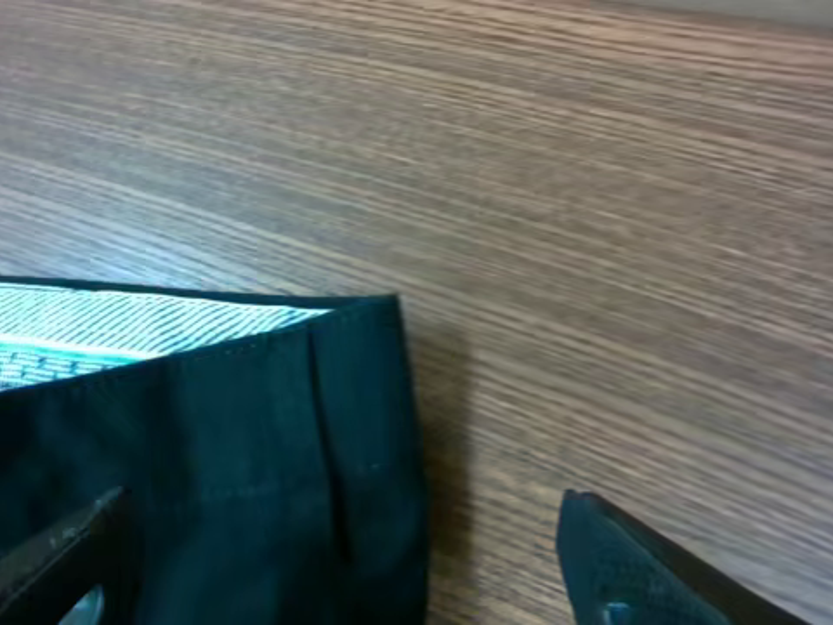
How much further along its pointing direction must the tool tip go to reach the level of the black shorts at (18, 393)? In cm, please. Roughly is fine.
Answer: Approx. 6 cm.
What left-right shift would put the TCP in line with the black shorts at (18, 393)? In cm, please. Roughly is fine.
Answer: Should be 10 cm left.
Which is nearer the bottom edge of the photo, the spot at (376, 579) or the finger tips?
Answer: The spot at (376, 579) is closer to the bottom edge than the finger tips.
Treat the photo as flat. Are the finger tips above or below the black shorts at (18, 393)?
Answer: In the photo, the finger tips are below the black shorts at (18, 393).
